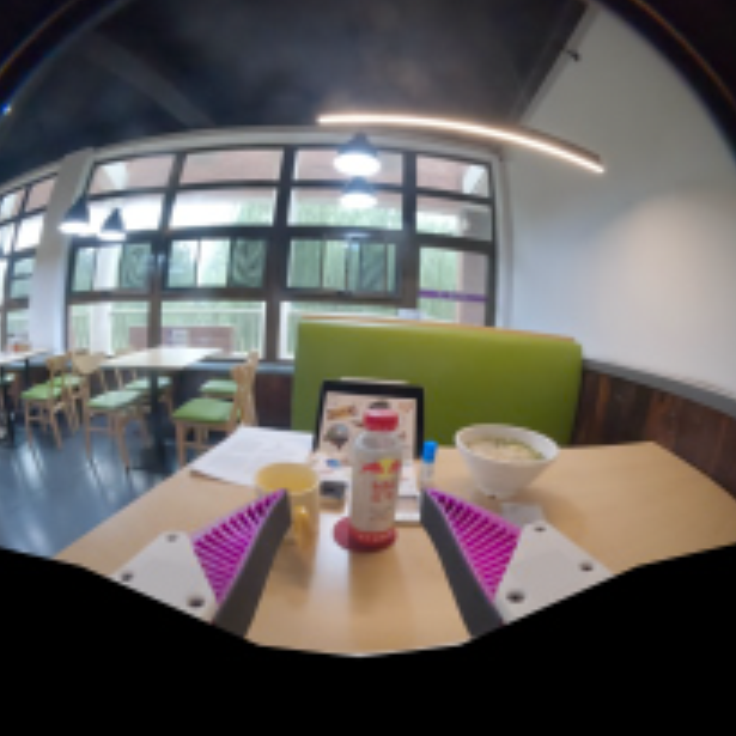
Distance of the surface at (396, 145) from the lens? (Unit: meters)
About 2.557 m.
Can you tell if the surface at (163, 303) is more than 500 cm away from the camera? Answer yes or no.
No.
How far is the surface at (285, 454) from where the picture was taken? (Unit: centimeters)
It's about 62.5 cm away.
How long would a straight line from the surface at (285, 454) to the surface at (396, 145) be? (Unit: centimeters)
Just about 313.3 cm.
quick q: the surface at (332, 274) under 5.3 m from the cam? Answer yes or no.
Yes.
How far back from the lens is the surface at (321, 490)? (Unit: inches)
I'd estimate 18.9 in.
